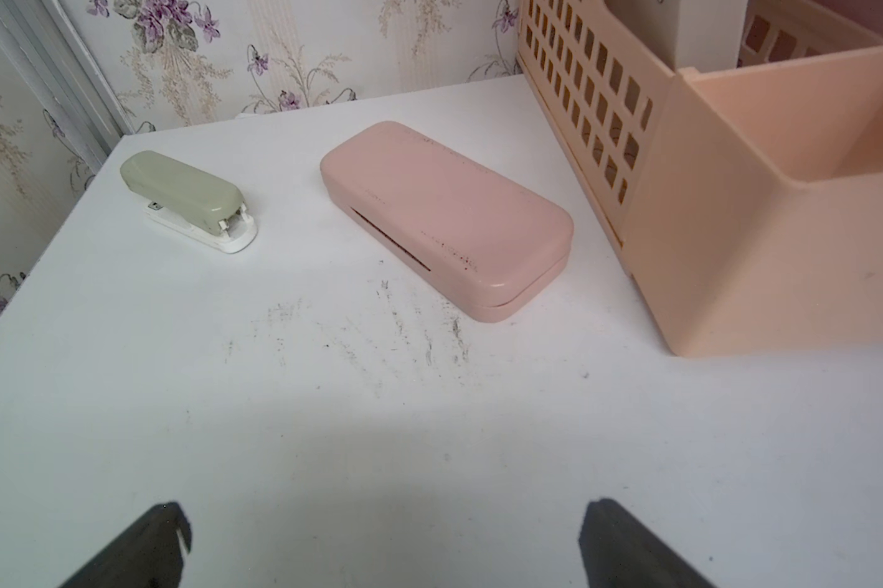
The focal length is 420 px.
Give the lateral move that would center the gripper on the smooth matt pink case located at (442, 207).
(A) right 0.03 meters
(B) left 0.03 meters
A

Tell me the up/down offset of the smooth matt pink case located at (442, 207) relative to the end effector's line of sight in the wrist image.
up 0.02 meters

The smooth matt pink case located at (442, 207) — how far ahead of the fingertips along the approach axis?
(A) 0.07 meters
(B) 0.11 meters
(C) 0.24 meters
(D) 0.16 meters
D

